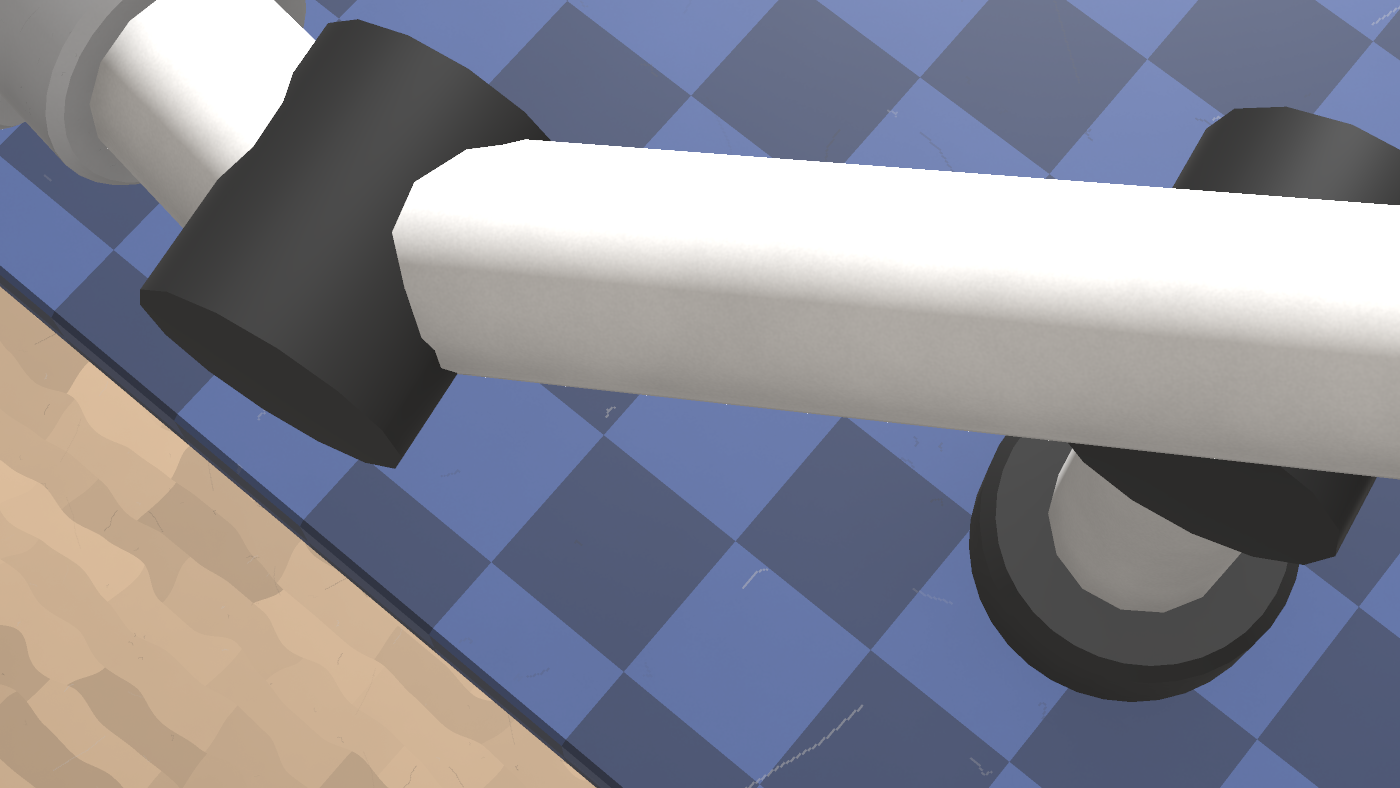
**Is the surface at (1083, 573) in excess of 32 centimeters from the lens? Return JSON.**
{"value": true}

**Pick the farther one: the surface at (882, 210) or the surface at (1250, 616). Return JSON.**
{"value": "surface at (1250, 616)"}

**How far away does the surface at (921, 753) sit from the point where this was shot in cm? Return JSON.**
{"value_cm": 72}

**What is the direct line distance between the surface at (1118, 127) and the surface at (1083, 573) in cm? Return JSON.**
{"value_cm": 16}

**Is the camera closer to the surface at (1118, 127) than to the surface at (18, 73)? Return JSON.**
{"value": false}

